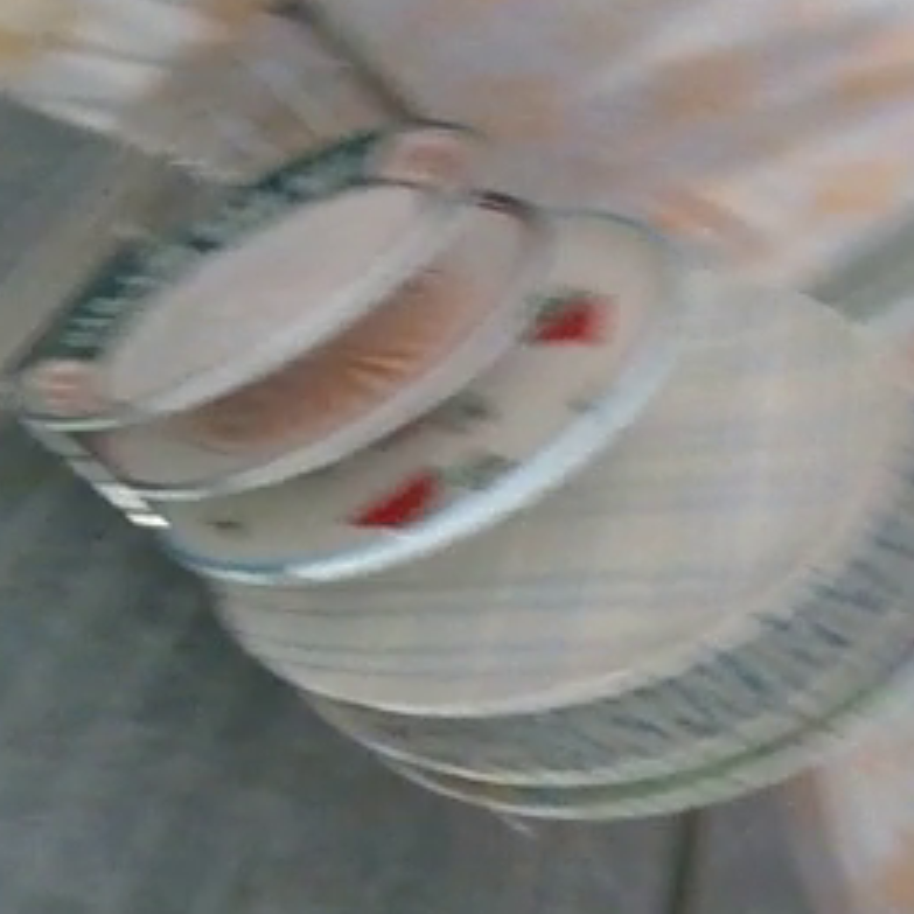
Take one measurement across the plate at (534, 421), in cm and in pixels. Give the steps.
Real span ≈ 18.1 cm
Edges: (253, 587), (678, 256)
Apparent span = √((678 − 253)² + (587 − 256)²) = 539 px
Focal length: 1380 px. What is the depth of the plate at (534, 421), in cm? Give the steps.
Distance = focal length × real span / apparent span = 1380 × 18.1 / 539 = 46.3 cm
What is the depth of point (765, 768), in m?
0.42
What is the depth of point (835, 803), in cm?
82.0
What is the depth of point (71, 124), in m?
0.58
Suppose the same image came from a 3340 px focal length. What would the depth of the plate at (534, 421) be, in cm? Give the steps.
Distance = focal length × real span / apparent span = 3340 × 18.1 / 539 = 112.2 cm
